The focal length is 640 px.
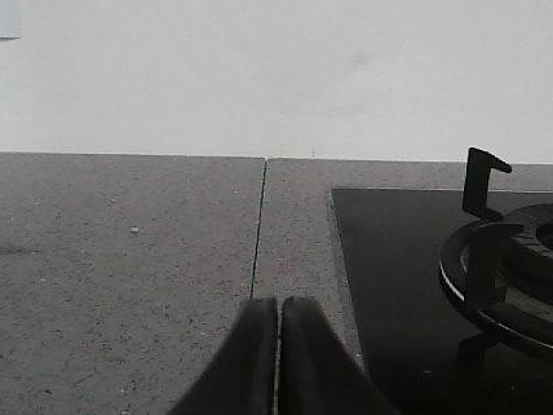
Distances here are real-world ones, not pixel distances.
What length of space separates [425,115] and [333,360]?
55.4cm

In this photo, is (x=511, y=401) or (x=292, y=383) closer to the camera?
(x=292, y=383)

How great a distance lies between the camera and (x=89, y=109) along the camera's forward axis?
62.5 cm

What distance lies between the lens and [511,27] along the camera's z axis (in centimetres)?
58.8

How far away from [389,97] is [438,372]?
0.357 meters

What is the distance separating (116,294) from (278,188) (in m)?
0.211

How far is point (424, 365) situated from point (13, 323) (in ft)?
0.707

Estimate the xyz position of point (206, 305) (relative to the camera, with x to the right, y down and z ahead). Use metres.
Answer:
(-0.040, 0.056, 0.371)

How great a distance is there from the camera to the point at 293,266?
0.421 m

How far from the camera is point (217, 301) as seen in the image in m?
0.376

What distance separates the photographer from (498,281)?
1.261ft

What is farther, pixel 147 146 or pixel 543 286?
pixel 147 146

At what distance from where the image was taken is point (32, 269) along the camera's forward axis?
41.0 centimetres

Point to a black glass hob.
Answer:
[424,323]

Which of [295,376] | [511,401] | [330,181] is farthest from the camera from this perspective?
[330,181]

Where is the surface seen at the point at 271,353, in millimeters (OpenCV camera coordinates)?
(-1, 22, 97)

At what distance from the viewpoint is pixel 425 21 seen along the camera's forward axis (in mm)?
587

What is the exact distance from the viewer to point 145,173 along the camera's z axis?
58.6 centimetres
